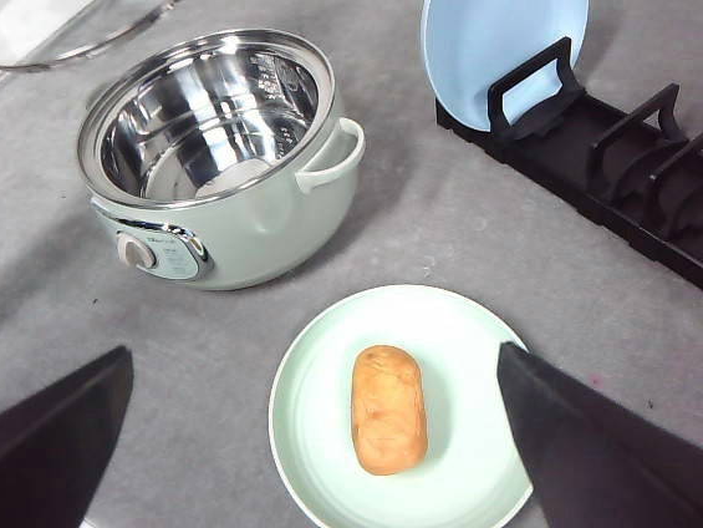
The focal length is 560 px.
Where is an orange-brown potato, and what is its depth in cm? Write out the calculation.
Pixel: (388, 419)
Edge pixels: (383, 344), (392, 474)
Apparent size = sqrt((392 - 383)**2 + (474 - 344)**2) = 130 px
Real size ~ 8.7 cm
Distance from the camera = focal length * real size / apparent size = 560 * 8.7 / 130 = 37.5 cm
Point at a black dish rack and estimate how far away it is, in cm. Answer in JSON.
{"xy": [630, 173], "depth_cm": 49.8}
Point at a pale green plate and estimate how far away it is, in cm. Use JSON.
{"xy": [472, 483], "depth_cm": 38.5}
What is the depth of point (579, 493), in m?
0.094
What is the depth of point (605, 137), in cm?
46.2
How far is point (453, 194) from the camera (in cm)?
55.5
